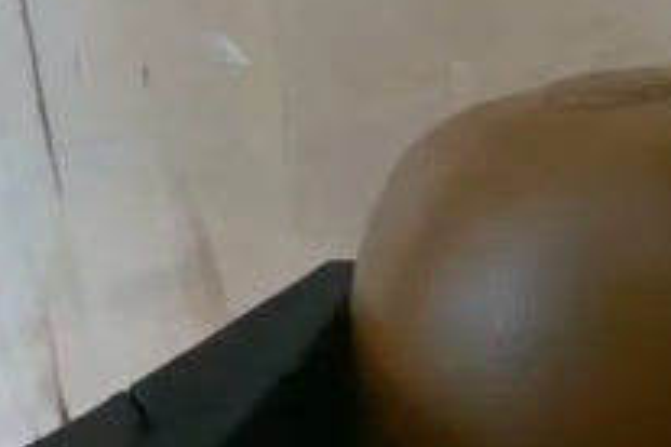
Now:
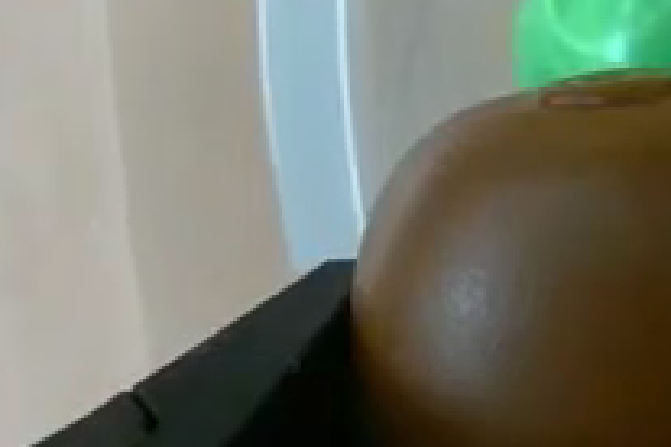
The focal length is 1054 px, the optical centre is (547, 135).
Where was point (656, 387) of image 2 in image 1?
moved
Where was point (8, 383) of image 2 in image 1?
hidden
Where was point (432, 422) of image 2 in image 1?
on the gripper
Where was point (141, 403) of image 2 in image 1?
on the gripper
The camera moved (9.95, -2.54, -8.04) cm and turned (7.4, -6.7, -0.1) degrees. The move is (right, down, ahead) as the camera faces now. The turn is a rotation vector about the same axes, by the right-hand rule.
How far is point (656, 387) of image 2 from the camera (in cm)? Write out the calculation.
Same point in image 1: it moved, so can't triangulate
Depth ≈ 7.5 cm
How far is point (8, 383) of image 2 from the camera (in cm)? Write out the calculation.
Same point in image 1: hidden, so can't triangulate
Depth ≈ 19.6 cm
